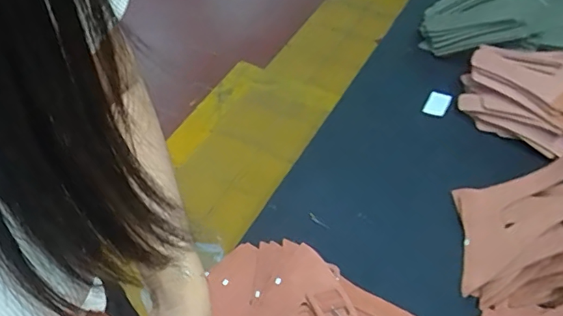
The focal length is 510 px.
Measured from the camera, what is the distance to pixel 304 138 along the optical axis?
180.5 cm

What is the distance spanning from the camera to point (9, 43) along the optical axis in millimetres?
159

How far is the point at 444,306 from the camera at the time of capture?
657 mm

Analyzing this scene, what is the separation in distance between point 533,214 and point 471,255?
8.3cm

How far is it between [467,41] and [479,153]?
0.663 ft

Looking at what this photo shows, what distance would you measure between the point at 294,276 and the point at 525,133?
1.406ft

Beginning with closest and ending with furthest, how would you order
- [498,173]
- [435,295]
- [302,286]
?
[302,286], [435,295], [498,173]

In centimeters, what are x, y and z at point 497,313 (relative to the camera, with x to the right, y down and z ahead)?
(25.0, 18.7, 63.1)

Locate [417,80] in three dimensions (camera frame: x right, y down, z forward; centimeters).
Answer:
(23.0, -13.0, 97.6)

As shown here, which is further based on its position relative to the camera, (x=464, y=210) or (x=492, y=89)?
(x=492, y=89)

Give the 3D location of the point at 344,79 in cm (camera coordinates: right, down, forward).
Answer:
(21.4, -27.8, 199.9)

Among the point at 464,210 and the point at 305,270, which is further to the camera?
the point at 464,210

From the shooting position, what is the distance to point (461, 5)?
0.964 meters

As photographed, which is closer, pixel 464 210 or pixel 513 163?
pixel 464 210

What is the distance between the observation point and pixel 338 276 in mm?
638

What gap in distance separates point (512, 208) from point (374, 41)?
1.538m

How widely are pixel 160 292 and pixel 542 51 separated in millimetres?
704

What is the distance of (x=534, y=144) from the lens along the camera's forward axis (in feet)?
2.686

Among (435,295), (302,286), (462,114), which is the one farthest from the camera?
(462,114)

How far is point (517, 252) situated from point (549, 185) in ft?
0.298

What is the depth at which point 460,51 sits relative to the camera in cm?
92.6

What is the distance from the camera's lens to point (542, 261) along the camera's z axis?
628 mm

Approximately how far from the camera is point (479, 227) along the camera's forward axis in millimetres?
703
